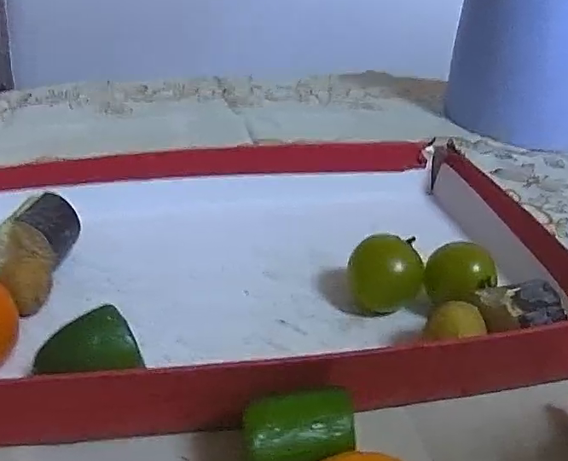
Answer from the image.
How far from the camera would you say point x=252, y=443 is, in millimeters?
172 millimeters
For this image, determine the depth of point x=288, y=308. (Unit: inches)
11.0 inches
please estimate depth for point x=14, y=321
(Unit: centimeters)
22.6 centimeters
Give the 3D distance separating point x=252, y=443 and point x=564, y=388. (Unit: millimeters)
143 millimeters
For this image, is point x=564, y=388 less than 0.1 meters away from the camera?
no
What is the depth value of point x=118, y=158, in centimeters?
34.8 centimeters
